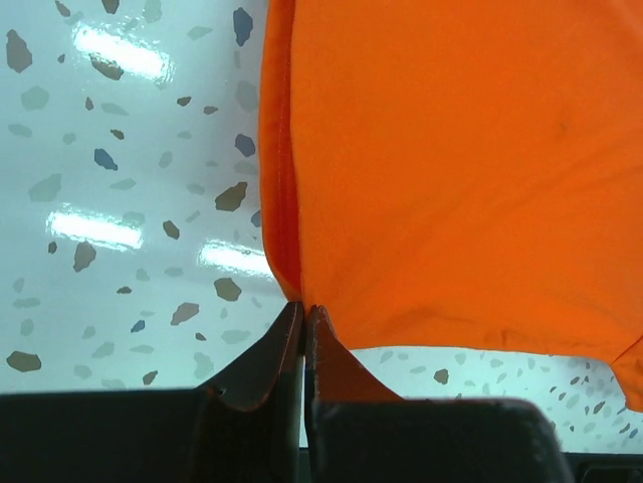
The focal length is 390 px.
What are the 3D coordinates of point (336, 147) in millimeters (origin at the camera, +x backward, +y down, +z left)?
(-279, -69, -6)

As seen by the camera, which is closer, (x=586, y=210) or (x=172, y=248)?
(x=172, y=248)

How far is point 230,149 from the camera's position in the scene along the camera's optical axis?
0.262 m

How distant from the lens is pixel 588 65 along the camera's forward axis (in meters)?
0.335

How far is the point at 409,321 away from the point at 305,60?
21.5 centimetres

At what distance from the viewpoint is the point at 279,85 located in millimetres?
257

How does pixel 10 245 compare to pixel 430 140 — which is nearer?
pixel 10 245

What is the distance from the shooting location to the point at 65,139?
0.230 m

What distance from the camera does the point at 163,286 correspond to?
0.883 ft

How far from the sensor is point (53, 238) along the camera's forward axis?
0.241m

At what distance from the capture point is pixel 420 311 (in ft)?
1.078

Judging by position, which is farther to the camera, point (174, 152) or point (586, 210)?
point (586, 210)

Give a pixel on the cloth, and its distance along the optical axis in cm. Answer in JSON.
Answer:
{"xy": [452, 162], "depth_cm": 31.2}

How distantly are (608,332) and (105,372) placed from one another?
1.526 feet

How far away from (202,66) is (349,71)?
0.320 feet

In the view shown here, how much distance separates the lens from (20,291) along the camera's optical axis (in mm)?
242

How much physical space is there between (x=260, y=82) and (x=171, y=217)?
0.107 metres

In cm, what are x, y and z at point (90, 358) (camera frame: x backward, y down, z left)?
(-26.5, 7.8, 16.2)
